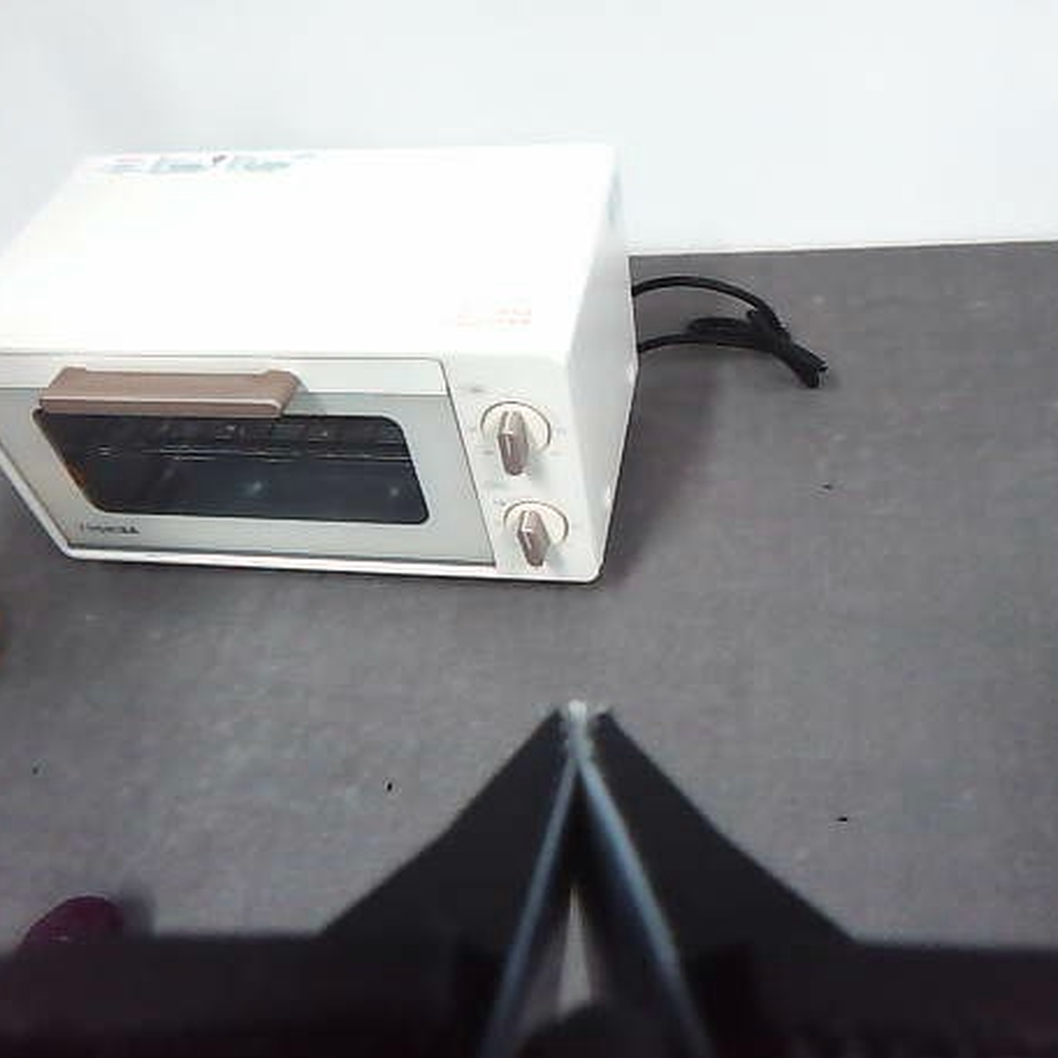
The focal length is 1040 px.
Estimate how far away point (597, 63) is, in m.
0.80
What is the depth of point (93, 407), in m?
0.55
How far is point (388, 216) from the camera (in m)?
0.60
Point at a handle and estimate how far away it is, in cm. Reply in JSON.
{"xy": [82, 390], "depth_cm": 54.6}
